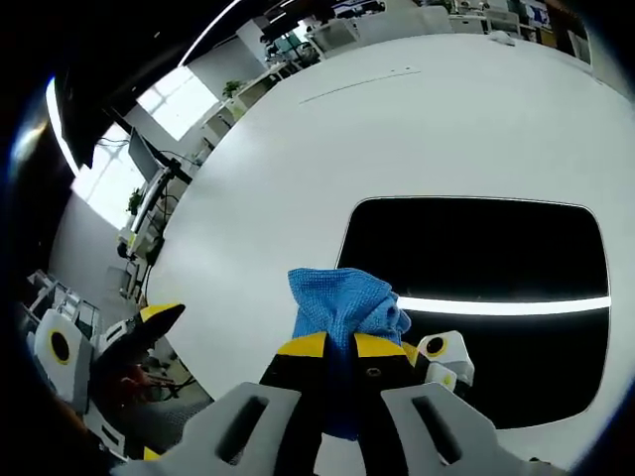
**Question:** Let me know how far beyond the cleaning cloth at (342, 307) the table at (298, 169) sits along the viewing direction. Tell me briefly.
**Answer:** 156 mm farther.

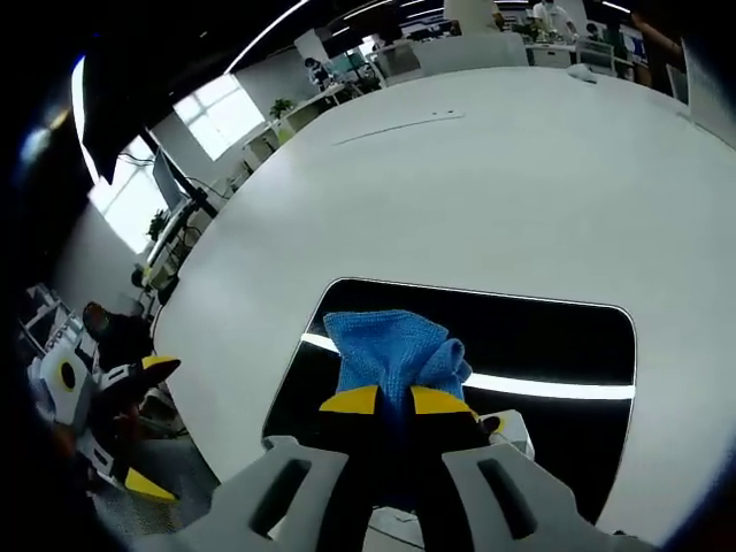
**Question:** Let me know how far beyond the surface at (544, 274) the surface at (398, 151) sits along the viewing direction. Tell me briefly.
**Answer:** 181 mm farther.

